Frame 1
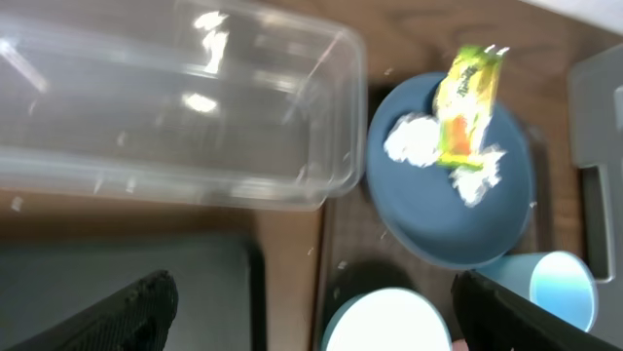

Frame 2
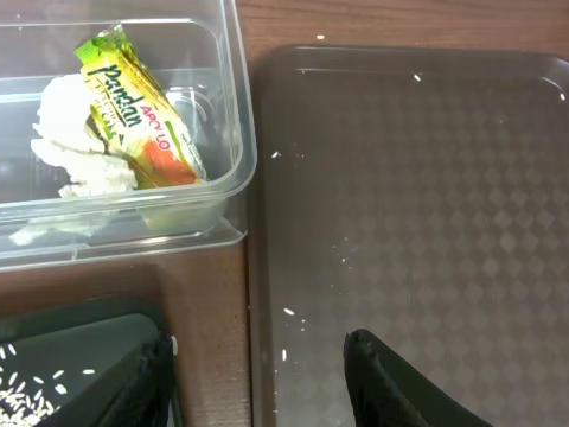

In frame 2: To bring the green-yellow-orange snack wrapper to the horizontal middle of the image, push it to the right.
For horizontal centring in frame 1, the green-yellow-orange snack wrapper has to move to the left.
